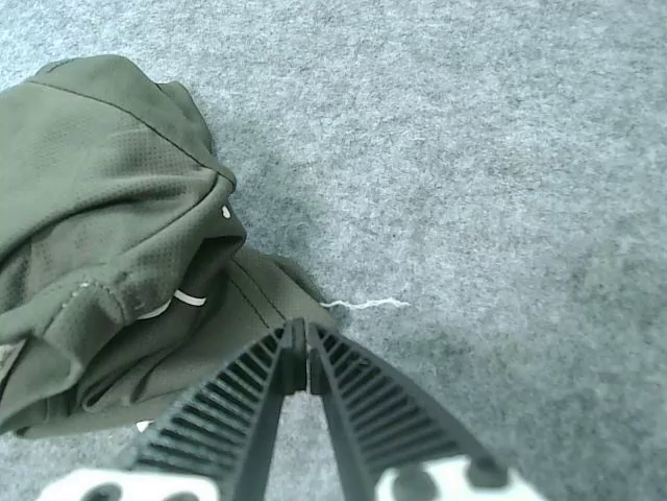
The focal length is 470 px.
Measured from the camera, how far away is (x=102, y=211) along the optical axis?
0.128 meters

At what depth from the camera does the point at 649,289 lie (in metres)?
0.167

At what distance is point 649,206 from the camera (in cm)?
18.0

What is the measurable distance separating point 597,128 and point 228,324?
17.0 cm

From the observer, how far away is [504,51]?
224 mm

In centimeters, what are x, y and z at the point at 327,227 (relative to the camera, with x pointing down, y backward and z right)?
(-1.0, -19.9, -0.2)

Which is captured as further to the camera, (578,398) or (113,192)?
(578,398)

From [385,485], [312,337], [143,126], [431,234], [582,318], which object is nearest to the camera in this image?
[385,485]

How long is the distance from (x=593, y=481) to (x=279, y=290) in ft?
0.390

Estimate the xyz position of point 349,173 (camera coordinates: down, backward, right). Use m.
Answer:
(-0.035, -0.209, 0.008)

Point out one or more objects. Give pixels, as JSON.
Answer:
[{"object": "dark olive mesh shirt", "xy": [104, 209]}]

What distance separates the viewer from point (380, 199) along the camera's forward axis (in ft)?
0.656

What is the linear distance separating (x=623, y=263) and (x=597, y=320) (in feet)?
0.082

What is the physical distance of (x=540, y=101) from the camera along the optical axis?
20.8 cm

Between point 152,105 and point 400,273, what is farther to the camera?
point 400,273

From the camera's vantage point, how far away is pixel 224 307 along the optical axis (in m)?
0.174

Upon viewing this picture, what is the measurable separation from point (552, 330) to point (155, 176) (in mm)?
142

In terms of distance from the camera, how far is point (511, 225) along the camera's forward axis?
0.185 meters
